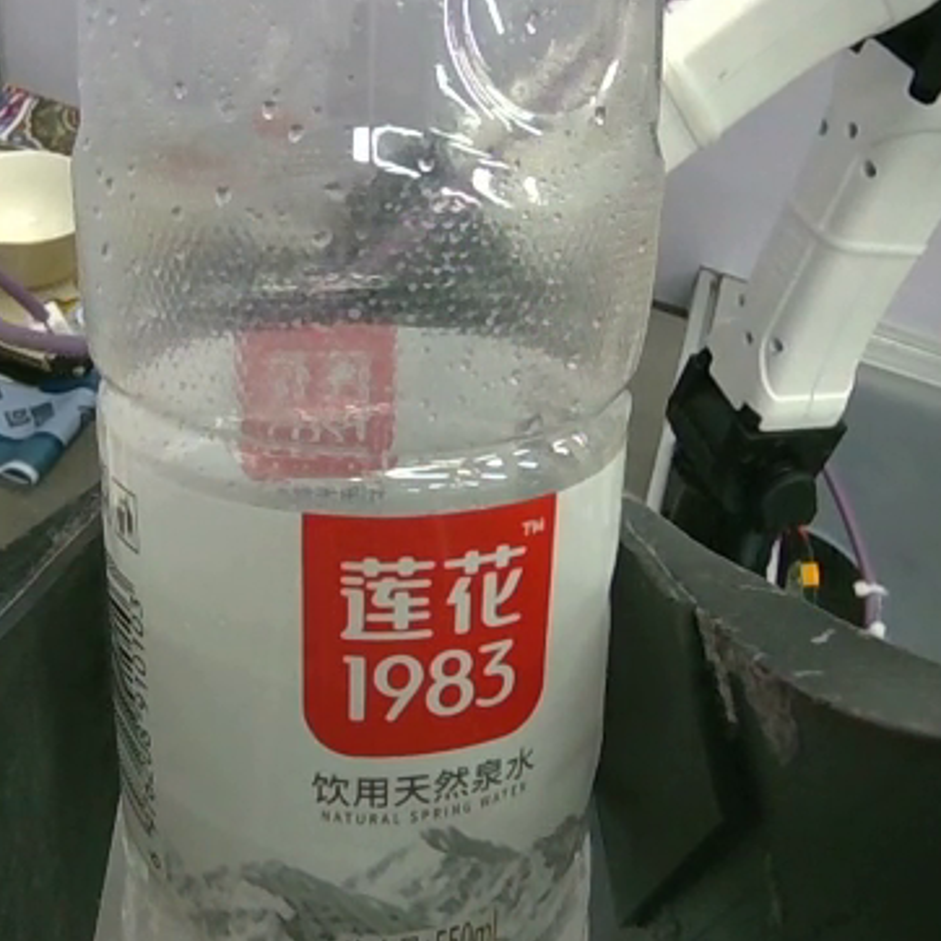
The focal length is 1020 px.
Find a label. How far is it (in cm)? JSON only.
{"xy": [362, 695], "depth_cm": 8.9}
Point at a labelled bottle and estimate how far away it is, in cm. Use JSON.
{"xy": [373, 175], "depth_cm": 8.1}
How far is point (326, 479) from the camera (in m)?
0.084
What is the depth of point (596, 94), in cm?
8.8
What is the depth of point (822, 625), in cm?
8.8
